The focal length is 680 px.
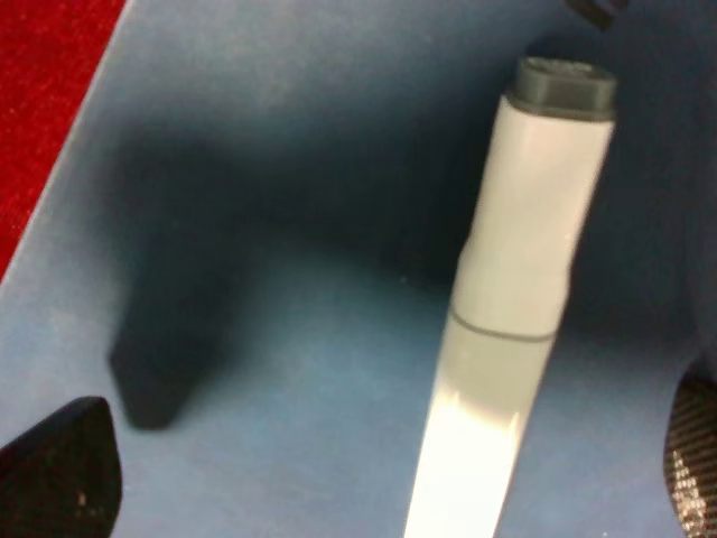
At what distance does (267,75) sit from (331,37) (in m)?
0.011

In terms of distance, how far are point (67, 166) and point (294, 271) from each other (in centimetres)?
4.1

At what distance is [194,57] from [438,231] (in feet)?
0.152

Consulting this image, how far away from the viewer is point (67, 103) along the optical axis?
0.121 m

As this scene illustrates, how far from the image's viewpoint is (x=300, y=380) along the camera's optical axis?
13.0 centimetres

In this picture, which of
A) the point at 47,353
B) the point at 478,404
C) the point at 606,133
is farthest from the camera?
the point at 47,353

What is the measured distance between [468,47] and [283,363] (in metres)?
0.065

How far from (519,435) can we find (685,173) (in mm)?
50

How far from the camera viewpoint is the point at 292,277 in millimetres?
119

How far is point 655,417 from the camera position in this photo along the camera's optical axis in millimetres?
126

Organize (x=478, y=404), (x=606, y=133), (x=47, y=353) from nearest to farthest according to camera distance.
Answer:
1. (x=606, y=133)
2. (x=478, y=404)
3. (x=47, y=353)

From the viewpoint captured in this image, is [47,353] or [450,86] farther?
[47,353]

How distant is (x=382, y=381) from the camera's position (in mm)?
128

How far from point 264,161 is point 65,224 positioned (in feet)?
0.124

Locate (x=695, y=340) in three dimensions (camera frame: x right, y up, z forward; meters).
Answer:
(0.058, -0.013, 0.117)

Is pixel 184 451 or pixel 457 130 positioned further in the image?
pixel 184 451

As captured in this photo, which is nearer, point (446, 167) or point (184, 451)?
point (446, 167)

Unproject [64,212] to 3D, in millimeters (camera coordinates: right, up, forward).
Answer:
(-50, 9, 117)

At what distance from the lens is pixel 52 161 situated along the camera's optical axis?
0.127 meters

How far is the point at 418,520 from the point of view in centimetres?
13.0

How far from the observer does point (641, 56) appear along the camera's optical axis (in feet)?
0.315

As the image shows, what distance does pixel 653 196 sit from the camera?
10.6cm

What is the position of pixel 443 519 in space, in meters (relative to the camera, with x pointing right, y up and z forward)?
(0.016, -0.046, 0.125)
